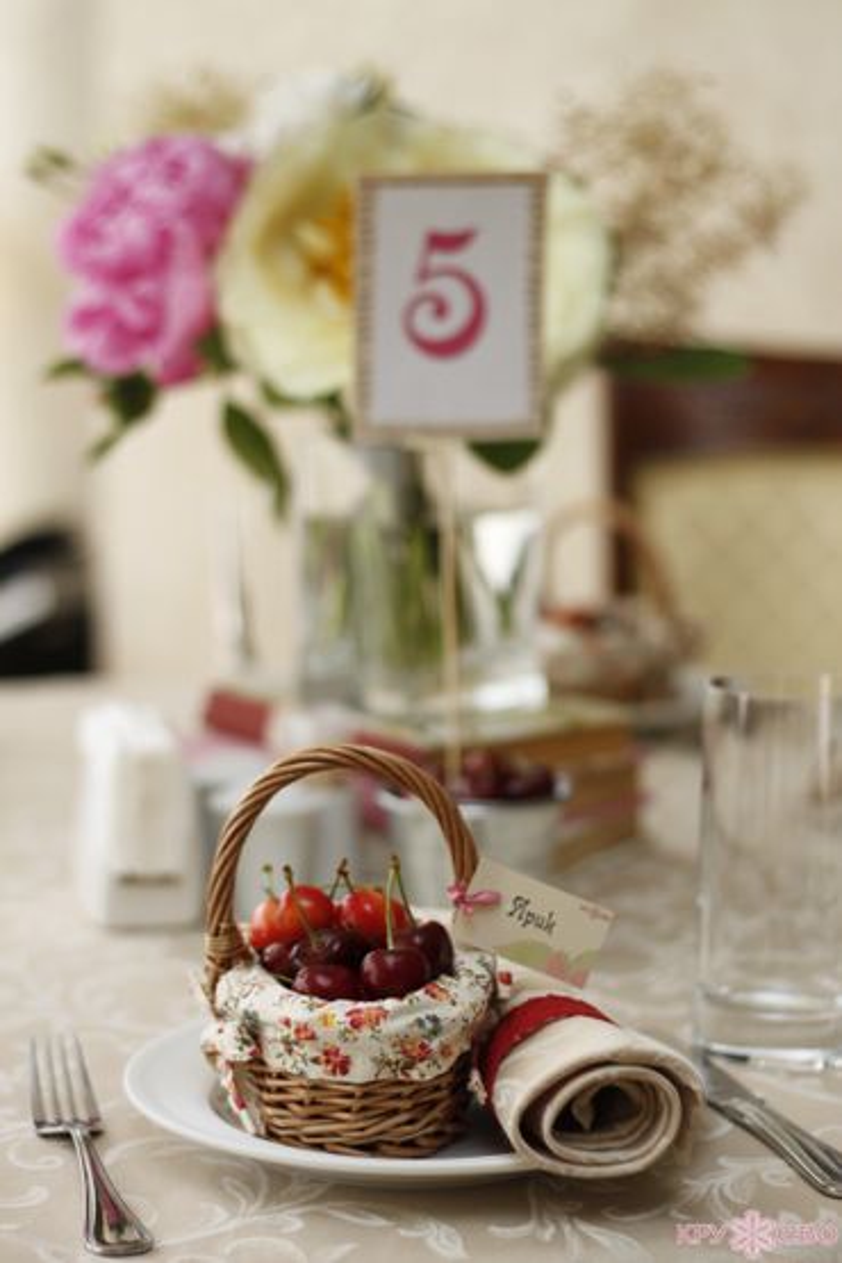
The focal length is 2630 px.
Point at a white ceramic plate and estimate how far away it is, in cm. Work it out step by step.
Pixel: (205, 1123)
Opposite edges: (124, 1082), (524, 1173)
Span in pixels = sqrt((524 - 124)^2 + (1173 - 1082)^2) = 410 px
Real span: about 15.4 cm
Depth = focal length * real span / span in pixels = 2630 * 15.4 / 410 = 98.8 cm
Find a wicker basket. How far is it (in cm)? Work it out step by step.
Pixel: (337, 1100)
Opposite edges: (310, 749), (356, 1150)
Span in pixels = sqrt((356 - 310)^2 + (1150 - 749)^2) = 404 px
Real span: about 14.7 cm
Depth = focal length * real span / span in pixels = 2630 * 14.7 / 404 = 95.7 cm
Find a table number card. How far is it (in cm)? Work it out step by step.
Pixel: (449, 306)
Opposite edges: (444, 435), (456, 176)
Span in pixels = sqrt((456 - 444)^2 + (435 - 176)^2) = 259 px
Real span: about 13.1 cm
Depth = focal length * real span / span in pixels = 2630 * 13.1 / 259 = 133.0 cm
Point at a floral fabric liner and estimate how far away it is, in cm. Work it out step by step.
Pixel: (349, 1025)
Opposite edges: (203, 1034), (485, 1016)
Span in pixels = sqrt((485 - 203)^2 + (1034 - 1016)^2) = 283 px
Real span: about 10.2 cm
Depth = focal length * real span / span in pixels = 2630 * 10.2 / 283 = 94.8 cm
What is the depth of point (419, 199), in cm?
131.9
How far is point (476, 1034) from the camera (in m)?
0.986
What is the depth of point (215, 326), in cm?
145.3
